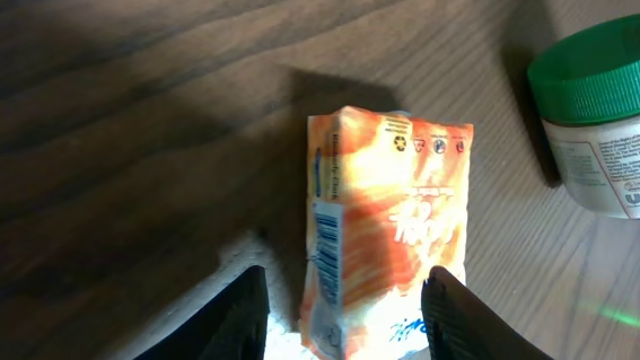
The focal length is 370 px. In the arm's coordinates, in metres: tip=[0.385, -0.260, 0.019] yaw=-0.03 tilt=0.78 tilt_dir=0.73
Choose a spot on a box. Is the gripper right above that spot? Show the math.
Box: pixel (622, 112)
Where the gripper would land: (322, 279)
Gap right in the image ~ 0.133 m
Gap up in the image ~ 0.057 m
Image right, in the arm's axes = (cos(yaw), sin(yaw)) = (cos(-0.03), sin(-0.03)) = (1.000, -0.030)
Image up, in the arm's axes = (-sin(yaw), cos(yaw)) = (0.030, 1.000)
Move = gap right * image right + gap up * image up = 0.133 * (1.000, -0.030) + 0.057 * (0.030, 1.000) = (0.135, 0.053) m
New position = tip + move = (0.385, -0.260) + (0.135, 0.053) = (0.520, -0.207) m
Distance to move = sqrt(0.135**2 + 0.053**2) = 0.145 m
Lined up (within 0.02 m)? 0.145 >= 0.02, so no
